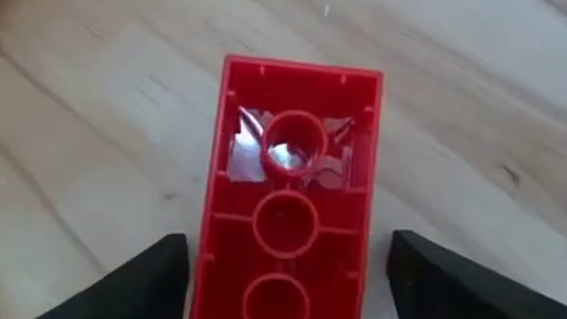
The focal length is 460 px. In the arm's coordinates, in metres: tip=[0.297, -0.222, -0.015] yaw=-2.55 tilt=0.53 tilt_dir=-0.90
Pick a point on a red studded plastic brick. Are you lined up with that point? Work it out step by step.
Red studded plastic brick: pixel (284, 237)
Spot straight below the gripper: (292, 254)
Error right in the image: about -0.003 m
Error up in the image: about 0.003 m
Image right, in the arm's axes = (cos(yaw), sin(yaw)) = (cos(-2.55), sin(-2.55)) = (-0.830, -0.558)
Image up, in the arm's axes = (-sin(yaw), cos(yaw)) = (0.558, -0.830)
Move = error right * image right + error up * image up = -0.003 * (-0.830, -0.558) + 0.003 * (0.558, -0.830) = (0.004, -0.001) m
Target = tip + move = (0.297, -0.222) + (0.004, -0.001) = (0.301, -0.223) m
Distance to move = sqrt(0.004^2 + (-0.001)^2) = 0.004 m
Lined up (within 0.02 m)? 0.004 < 0.02, so yes
